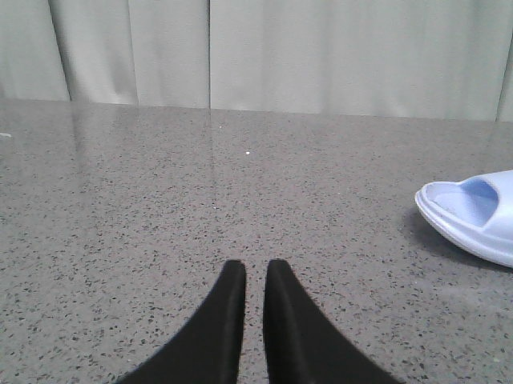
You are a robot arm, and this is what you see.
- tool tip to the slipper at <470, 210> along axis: 16.7 centimeters.
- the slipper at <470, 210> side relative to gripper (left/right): Right.
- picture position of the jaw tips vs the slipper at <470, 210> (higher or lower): Lower.
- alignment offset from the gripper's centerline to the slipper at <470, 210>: Right by 16.1 centimeters / down by 5.5 centimeters.
